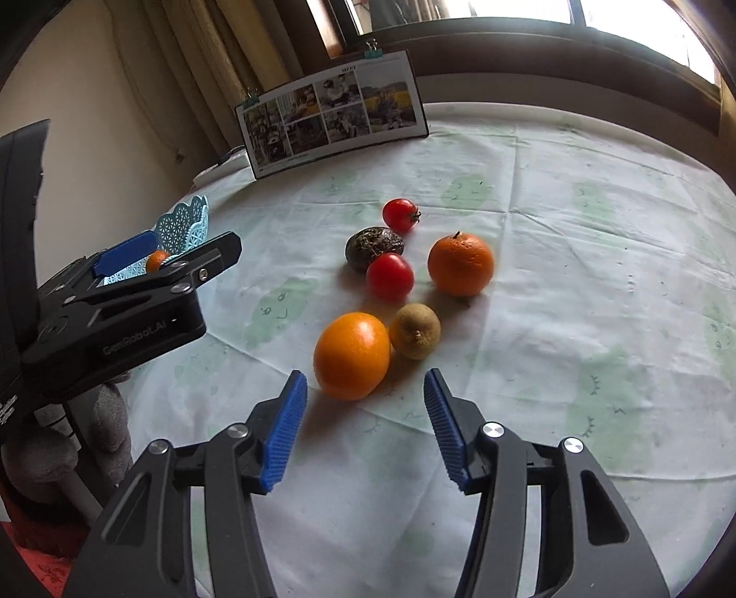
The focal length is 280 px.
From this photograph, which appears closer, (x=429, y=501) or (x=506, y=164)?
(x=429, y=501)

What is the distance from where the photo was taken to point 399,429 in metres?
0.12

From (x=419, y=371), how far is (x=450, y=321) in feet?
0.11

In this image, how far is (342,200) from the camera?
0.28 m

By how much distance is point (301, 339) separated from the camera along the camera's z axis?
6.97 inches

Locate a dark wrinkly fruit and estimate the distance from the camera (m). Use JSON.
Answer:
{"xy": [373, 247], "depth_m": 0.183}

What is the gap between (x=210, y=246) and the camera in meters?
0.12

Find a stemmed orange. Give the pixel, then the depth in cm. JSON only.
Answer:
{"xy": [461, 263], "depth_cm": 14.5}

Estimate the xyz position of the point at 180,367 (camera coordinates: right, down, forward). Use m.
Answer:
(-0.155, 0.053, 0.196)

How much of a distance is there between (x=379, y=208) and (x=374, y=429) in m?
0.19

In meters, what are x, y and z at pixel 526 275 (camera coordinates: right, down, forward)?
(0.102, -0.018, 0.158)

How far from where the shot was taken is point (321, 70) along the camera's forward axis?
312 millimetres

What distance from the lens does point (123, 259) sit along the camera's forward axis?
0.15m

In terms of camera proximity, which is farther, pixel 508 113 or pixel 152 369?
pixel 508 113

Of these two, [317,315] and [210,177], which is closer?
[317,315]

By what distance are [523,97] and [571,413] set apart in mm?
724

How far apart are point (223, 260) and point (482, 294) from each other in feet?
0.48

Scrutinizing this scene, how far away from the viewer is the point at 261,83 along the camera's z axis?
62.7 centimetres

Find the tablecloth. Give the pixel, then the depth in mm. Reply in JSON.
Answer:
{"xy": [576, 277], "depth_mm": 144}

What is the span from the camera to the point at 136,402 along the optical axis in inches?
7.27

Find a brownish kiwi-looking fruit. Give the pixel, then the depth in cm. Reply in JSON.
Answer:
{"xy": [415, 330], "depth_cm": 13.6}
